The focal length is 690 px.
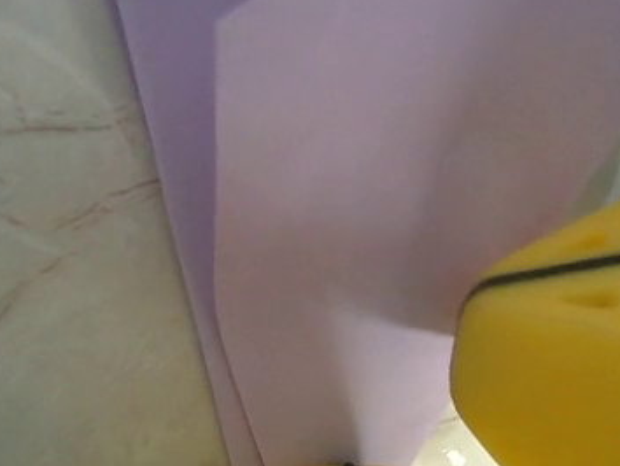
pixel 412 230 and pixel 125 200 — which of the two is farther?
pixel 412 230

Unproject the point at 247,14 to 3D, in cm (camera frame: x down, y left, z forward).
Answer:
(-1.9, 0.5, 6.2)

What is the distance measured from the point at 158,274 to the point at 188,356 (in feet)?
0.04

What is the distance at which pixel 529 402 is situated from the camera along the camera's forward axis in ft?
0.22

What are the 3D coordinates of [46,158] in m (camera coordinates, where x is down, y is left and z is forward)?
(-0.006, 0.022, 0.057)

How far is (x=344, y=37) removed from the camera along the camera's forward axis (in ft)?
0.22

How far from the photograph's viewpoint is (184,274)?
68mm

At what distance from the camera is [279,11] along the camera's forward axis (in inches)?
2.50

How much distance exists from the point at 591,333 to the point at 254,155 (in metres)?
0.04

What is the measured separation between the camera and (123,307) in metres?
0.07

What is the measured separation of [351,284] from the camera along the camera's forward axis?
0.08m

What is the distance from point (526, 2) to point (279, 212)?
0.126ft

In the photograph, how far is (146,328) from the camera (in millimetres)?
68

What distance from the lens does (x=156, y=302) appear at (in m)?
0.07

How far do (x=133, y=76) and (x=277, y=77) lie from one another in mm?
14

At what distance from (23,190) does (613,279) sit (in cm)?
5.5

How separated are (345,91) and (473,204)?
26mm

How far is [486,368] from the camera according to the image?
7.3 cm

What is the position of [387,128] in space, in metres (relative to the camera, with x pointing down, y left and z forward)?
(-0.011, -0.009, 0.075)
